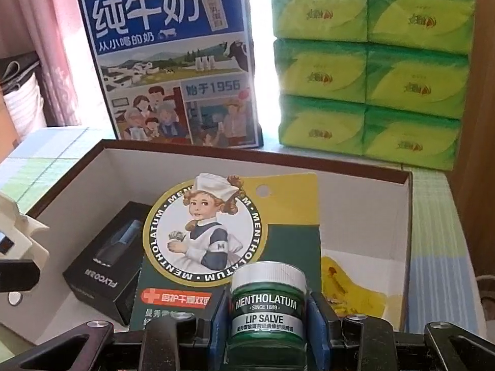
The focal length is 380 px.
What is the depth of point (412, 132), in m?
0.488
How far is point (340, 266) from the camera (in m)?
0.399
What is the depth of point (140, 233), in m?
0.400
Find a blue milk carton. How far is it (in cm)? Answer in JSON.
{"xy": [170, 41], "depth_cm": 46.9}
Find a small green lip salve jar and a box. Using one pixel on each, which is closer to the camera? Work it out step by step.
Small green lip salve jar: at (267, 336), depth ≈ 12.4 cm
Box: at (318, 69), depth ≈ 49.2 cm
Comparison: 12.4 < 49.2
Answer: small green lip salve jar
